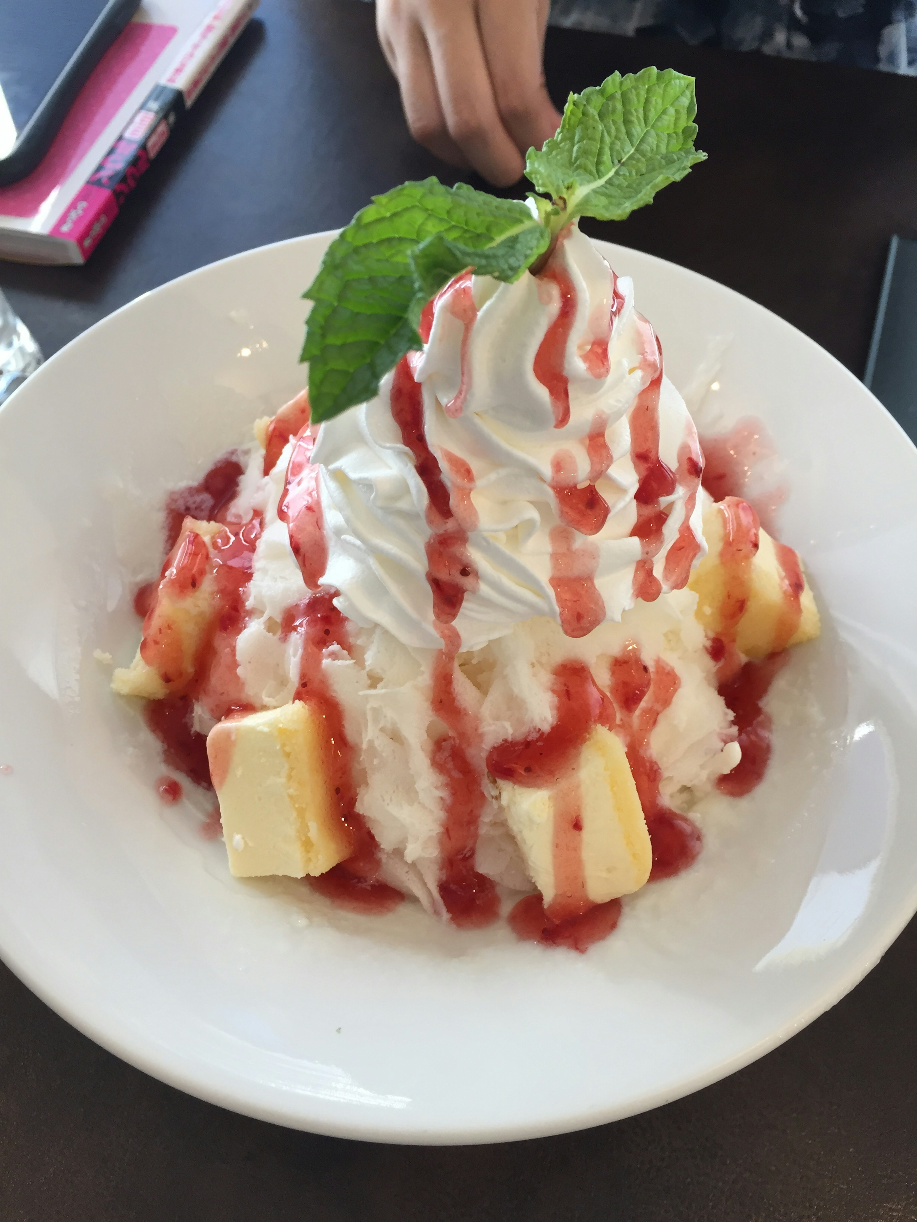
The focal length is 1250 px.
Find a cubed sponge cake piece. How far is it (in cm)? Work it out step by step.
Position in the image: (597, 818)
Endpoints: (592, 729), (598, 903)
Span in pixels = √((598 − 592)² + (903 − 729)²) = 174 px
Actual span ≈ 3.9 cm
Depth = focal length × actual span ÷ span in pixels = 1250 × 3.9 ÷ 174 = 28.0 cm
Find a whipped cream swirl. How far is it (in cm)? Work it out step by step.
Position in the image: (514, 463)
Endpoints: (359, 621), (649, 328)
Span in pixels = √((649 − 359)² + (621 − 328)²) = 412 px
Actual span ≈ 8.8 cm
Depth = focal length × actual span ÷ span in pixels = 1250 × 8.8 ÷ 412 = 26.7 cm
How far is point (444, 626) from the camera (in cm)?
28.0
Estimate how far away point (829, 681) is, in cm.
30.8
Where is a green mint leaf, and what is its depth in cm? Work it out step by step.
Position in the image: (401, 279)
Endpoints: (311, 367), (492, 196)
Span in pixels = √((492 − 311)² + (367 − 196)²) = 249 px
Actual span ≈ 4.4 cm
Depth = focal length × actual span ÷ span in pixels = 1250 × 4.4 ÷ 249 = 22.1 cm
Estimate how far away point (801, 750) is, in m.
0.303
